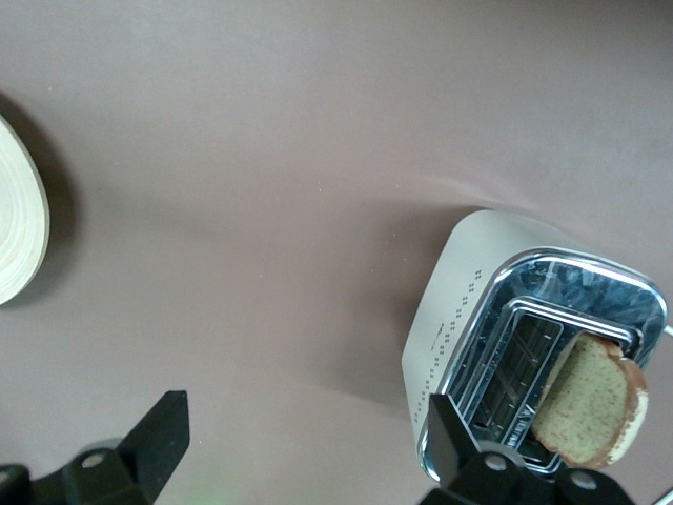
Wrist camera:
Compared with the jaws, the bread is off to the right.
Counting only the direction the gripper points, the bread is ahead of the jaw tips by 154 mm.
